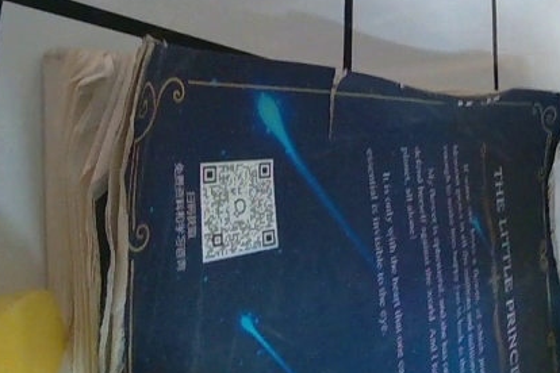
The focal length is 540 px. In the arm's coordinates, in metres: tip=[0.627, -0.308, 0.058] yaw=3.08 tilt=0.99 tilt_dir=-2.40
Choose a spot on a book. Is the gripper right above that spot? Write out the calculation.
Book: pixel (300, 252)
Spot straight below the gripper: (222, 300)
Error right in the image ≈ 0.022 m
Error up in the image ≈ 0.009 m
Image right, in the arm's axes = (cos(yaw), sin(yaw)) = (cos(3.08), sin(3.08)) = (-0.998, 0.062)
Image up, in the arm's axes = (-sin(yaw), cos(yaw)) = (-0.062, -0.998)
Move = error right × image right + error up × image up = 0.022 × (-0.998, 0.062) + 0.009 × (-0.062, -0.998) = (-0.023, -0.008) m
Goal = tip + move = (0.627, -0.308) + (-0.023, -0.008) = (0.604, -0.316) m
Distance to move = √((-0.023)² + (-0.008)²) = 0.024 m
Lined up (within 0.02 m)? 0.024 ≥ 0.02, so no
